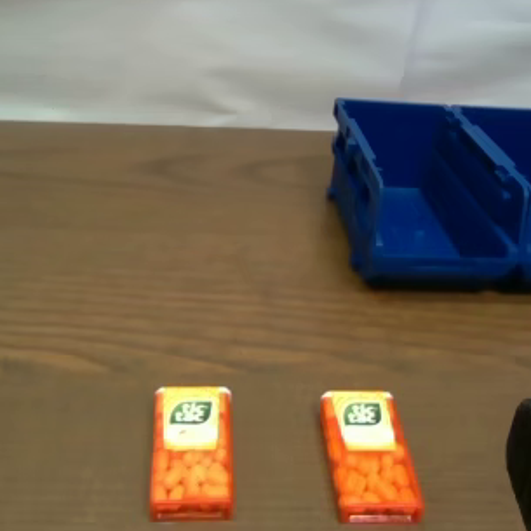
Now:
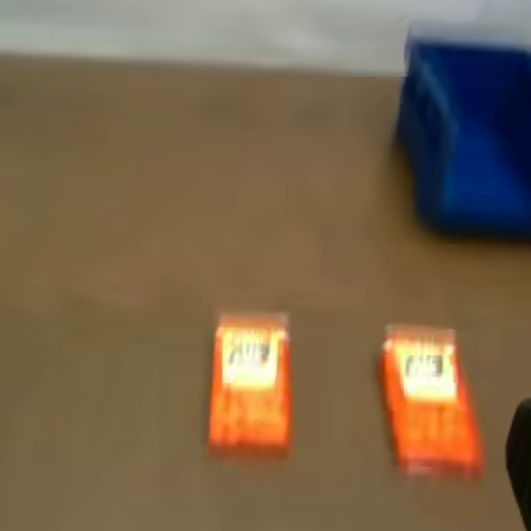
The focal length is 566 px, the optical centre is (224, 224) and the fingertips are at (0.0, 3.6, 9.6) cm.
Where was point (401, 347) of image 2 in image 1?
[340, 396]
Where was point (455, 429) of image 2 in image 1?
[394, 476]
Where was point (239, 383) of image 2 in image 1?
[181, 443]
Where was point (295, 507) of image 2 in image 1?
out of view
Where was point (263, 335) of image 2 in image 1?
[204, 392]
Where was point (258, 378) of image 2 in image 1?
[200, 436]
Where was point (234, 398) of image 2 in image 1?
[176, 458]
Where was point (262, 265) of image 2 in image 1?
[201, 324]
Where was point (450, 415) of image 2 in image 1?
[389, 462]
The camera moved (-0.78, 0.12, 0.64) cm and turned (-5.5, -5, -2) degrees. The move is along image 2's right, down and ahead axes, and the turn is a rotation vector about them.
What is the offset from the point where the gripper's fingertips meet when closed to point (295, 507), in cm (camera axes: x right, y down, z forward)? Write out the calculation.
Match in image 1: out of view, so can't triangulate
Depth ~ 23.8 cm
Right of the camera = (x - centre x) * depth / focal length = (295 - 224) * 23.8 / 566 = 3.0 cm
Down from the camera = (y - centre y) * depth / focal length = (507 - 224) * 23.8 / 566 = 11.9 cm
From the fingertips = (right, down, depth) - fingertips = (3.0, 11.9, 23.8) - (0.0, 3.6, 9.6) = (3.0, 8.3, 14.2) cm
If I closed now, would that point be between the fingertips? no
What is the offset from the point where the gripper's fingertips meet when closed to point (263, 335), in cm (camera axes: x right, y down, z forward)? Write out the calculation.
Match in image 1: (204, 392)
Lens distortion: small, but the point shifts too little to triangulate reliably
Depth ~ 29.5 cm
Right of the camera = (x - centre x) * depth / focal length = (263 - 224) * 29.5 / 566 = 2.0 cm
Down from the camera = (y - centre y) * depth / focal length = (335 - 224) * 29.5 / 566 = 5.8 cm
From the fingertips = (right, down, depth) - fingertips = (2.0, 5.8, 29.5) - (0.0, 3.6, 9.6) = (2.0, 2.2, 19.9) cm
If I closed now, would that point be between the fingertips? no
